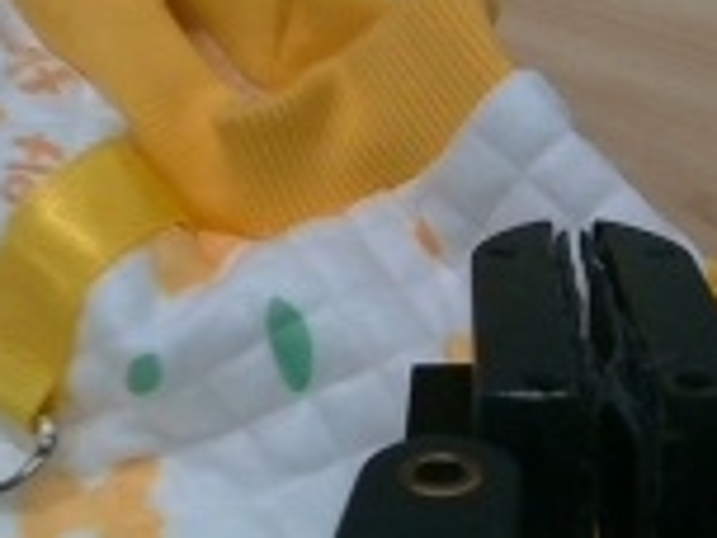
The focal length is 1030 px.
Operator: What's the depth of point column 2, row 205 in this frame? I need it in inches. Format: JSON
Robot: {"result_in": 6.4}
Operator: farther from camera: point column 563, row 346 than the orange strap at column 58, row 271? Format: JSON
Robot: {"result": false}
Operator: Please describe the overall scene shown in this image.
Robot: A quilted white fabric item printed with green and orange shapes lies on a light wood-toned surface. It has a yellow-orange ribbed band at the top, and a glossy yellow strap with a metal ring is at the left. The black jaws of a gripper occupy the lower right of the view.
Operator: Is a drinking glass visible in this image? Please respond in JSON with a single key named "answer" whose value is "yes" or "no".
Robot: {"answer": "no"}
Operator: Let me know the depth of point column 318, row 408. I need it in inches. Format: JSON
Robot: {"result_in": 5.7}
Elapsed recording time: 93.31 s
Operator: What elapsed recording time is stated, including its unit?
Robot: 93.31 s
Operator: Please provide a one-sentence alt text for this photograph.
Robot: A black gripper is positioned over a quilted white fabric item with yellow ribbed trim and a printed pattern.
